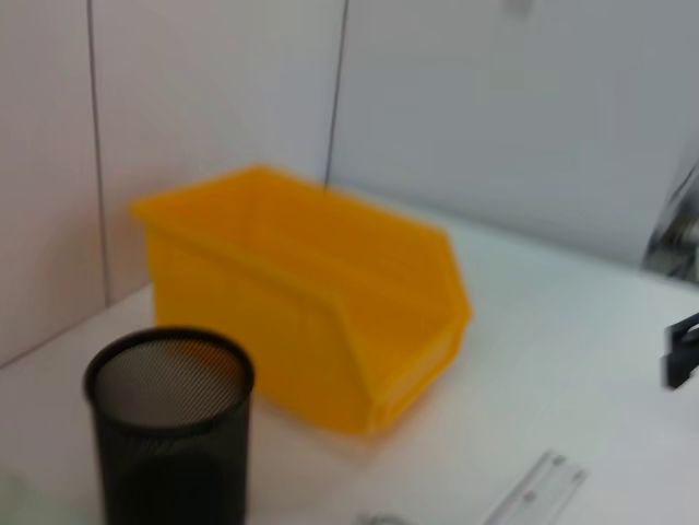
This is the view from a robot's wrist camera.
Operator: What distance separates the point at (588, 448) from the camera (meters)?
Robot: I'd estimate 0.456 meters.
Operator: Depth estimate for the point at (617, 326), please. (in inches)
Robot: It's 23.3 inches away.
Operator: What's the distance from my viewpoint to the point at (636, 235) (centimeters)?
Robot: Approximately 77.0 centimeters.
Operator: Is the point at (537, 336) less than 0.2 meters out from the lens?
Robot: nope
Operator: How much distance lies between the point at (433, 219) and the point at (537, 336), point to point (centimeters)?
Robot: About 26.1 centimeters, straight-line.
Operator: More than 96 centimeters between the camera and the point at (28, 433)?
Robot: nope
